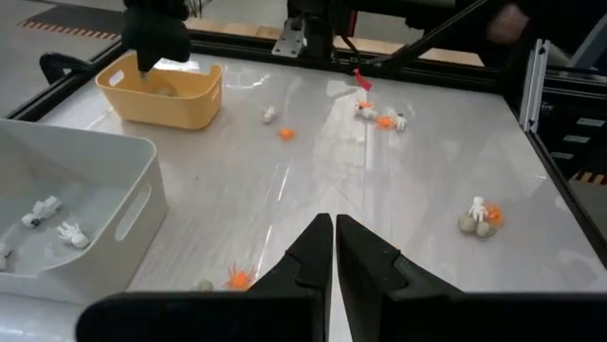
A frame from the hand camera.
Would sliding the orange spider at pixel column 241, row 279 rightward in the image start closing the horizontal gap to the tiny white skeleton at pixel column 70, row 233? no
If the orange spider at pixel column 241, row 279 were nudged slightly to the right in the image, would the gap between it and the tiny white skeleton at pixel column 70, row 233 in the photo shrink? no
